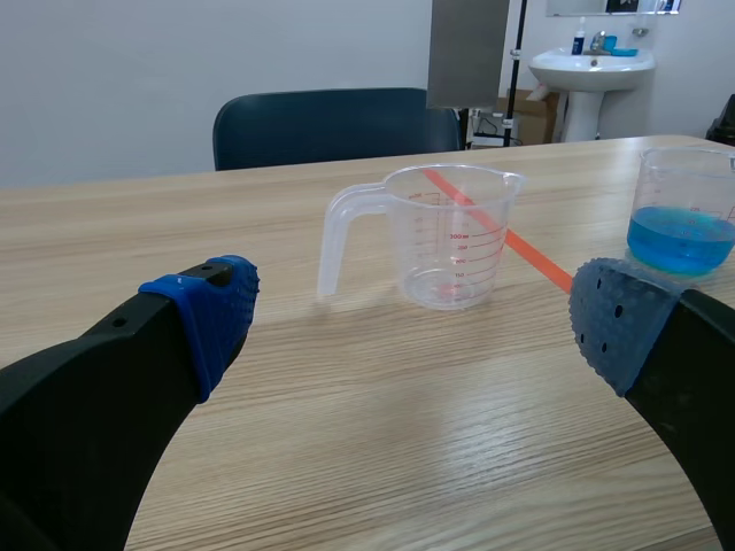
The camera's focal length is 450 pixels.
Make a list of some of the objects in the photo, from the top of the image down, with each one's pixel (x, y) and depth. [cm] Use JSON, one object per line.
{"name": "soap bottle", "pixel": [580, 36], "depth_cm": 224.3}
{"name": "metal faucet", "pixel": [596, 47], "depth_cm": 225.3}
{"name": "white pedestal sink", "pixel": [587, 78], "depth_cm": 211.0}
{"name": "cardboard box", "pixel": [536, 121], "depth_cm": 239.8}
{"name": "dark blue chair", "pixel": [296, 127], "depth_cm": 78.0}
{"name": "beaker with blue liquid", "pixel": [682, 220], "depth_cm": 36.6}
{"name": "clear plastic measuring cup", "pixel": [448, 222], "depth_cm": 28.9}

